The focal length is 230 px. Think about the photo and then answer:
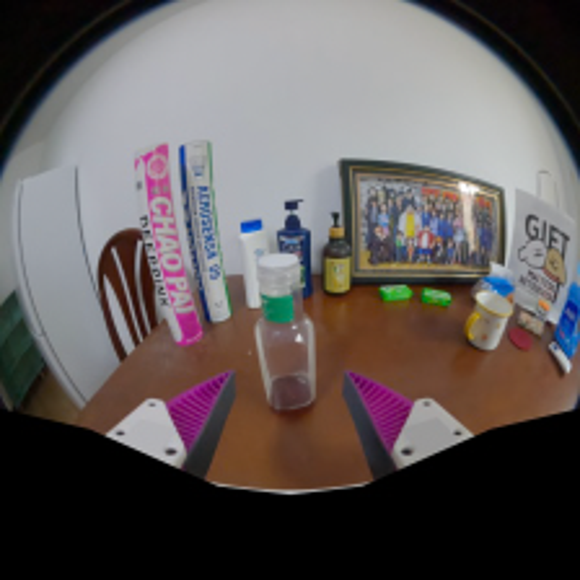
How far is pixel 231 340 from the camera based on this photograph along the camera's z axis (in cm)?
42.5

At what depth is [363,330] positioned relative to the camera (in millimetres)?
425

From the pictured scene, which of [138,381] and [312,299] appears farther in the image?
[312,299]

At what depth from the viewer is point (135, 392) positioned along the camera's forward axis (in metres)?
0.287

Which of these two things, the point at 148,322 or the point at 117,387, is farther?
the point at 148,322

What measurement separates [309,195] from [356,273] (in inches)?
9.99

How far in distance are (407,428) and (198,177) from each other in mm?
447

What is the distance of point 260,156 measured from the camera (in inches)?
22.35

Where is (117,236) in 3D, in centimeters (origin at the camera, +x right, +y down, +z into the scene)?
(-61.7, -18.4, 60.8)

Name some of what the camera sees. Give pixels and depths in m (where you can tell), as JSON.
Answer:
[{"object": "white mug", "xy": [488, 314]}, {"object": "brown wooden table", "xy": [441, 376], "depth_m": 0.282}, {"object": "white bottle", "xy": [252, 260]}, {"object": "dark blue pump bottle", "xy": [296, 247], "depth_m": 0.497}, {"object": "chair", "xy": [122, 286], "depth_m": 0.653}, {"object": "clear plastic bottle", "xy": [283, 348]}]

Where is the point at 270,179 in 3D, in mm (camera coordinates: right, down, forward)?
(-60, -312, 594)

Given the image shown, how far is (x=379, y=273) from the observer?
58.6 centimetres

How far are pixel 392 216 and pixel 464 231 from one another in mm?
257

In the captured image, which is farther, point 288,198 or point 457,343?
point 288,198

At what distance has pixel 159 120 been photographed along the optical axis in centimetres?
51.0

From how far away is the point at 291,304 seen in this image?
8.34 inches

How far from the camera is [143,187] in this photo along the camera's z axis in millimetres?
278

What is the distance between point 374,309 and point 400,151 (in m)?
0.459
